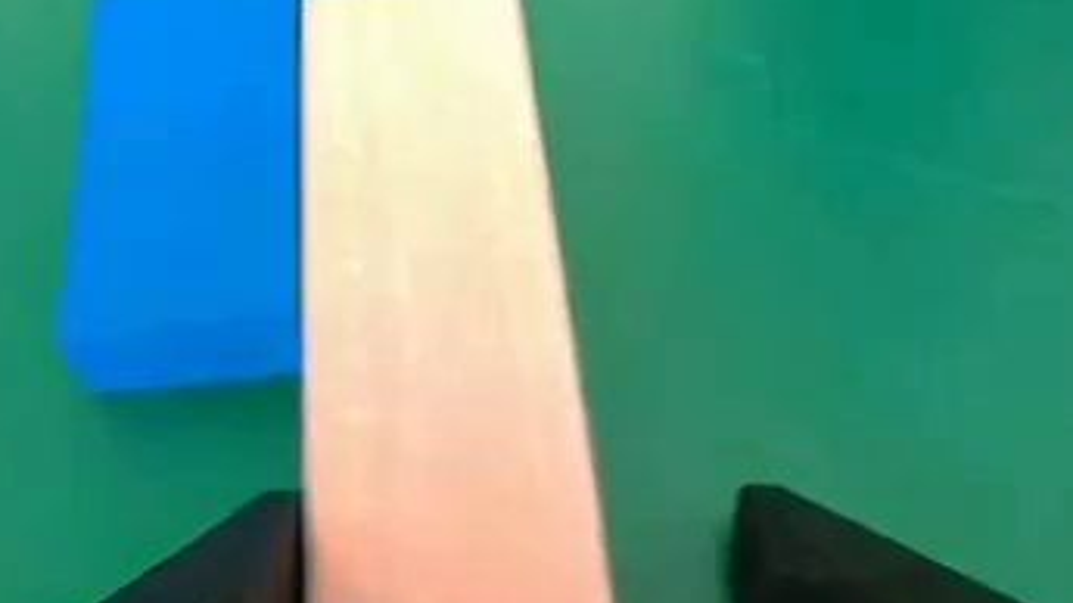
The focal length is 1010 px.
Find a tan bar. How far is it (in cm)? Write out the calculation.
Pixel: (433, 383)
Opposite edges: (307, 442), (590, 439)
Size in the image = √((590 - 307)² + (442 - 439)²) = 283 px
True size ≈ 2.8 cm
Depth = focal length · true size / size in the image = 1010 · 2.8 / 283 = 10.0 cm
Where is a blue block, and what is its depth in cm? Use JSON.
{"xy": [178, 172], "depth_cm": 12.2}
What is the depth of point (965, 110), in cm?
13.4
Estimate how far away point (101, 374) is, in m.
0.122
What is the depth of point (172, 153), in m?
0.124
